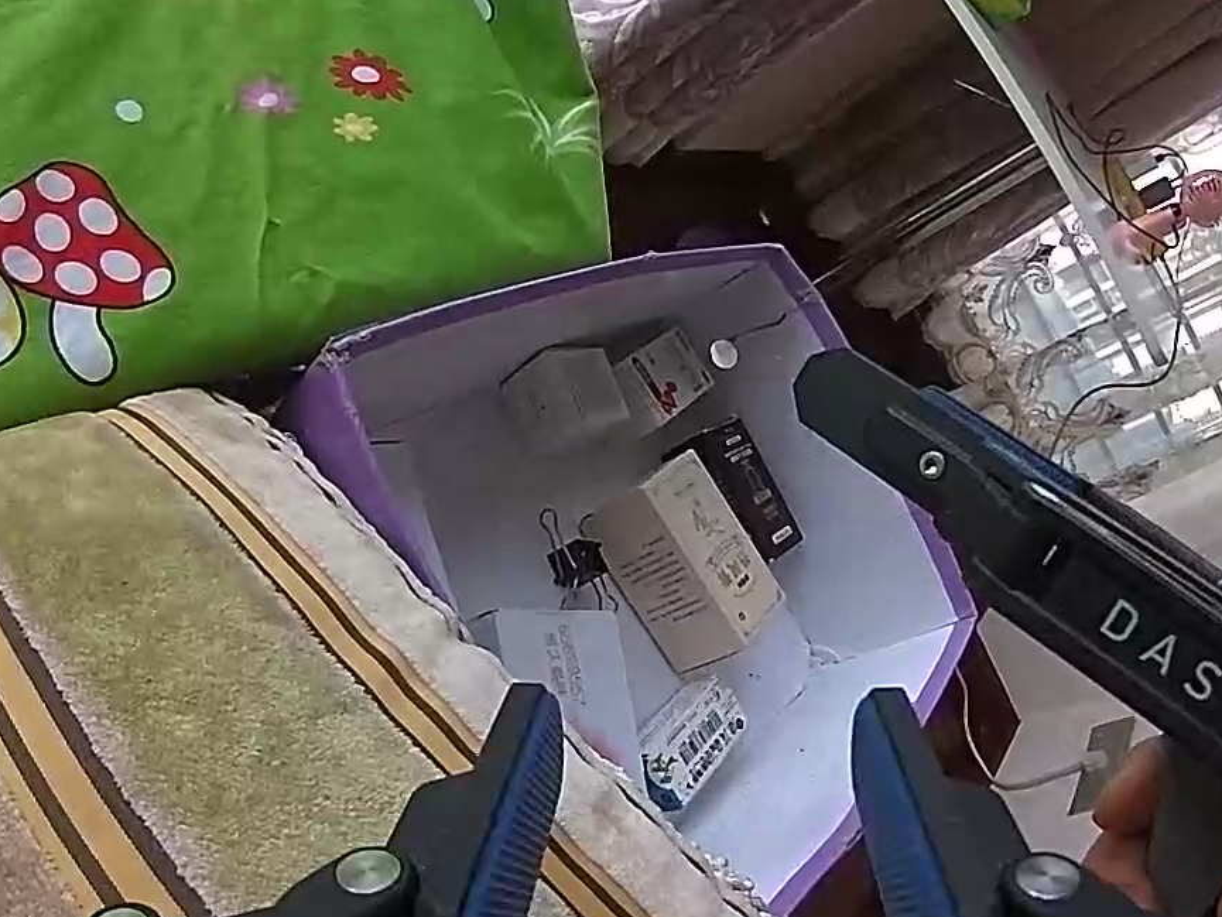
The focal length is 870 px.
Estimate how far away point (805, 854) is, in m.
0.326
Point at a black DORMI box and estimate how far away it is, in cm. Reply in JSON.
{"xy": [728, 450], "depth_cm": 49.9}
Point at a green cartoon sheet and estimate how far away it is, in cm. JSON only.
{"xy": [187, 47], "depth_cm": 24.4}
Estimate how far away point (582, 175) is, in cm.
37.9
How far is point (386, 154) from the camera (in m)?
0.297
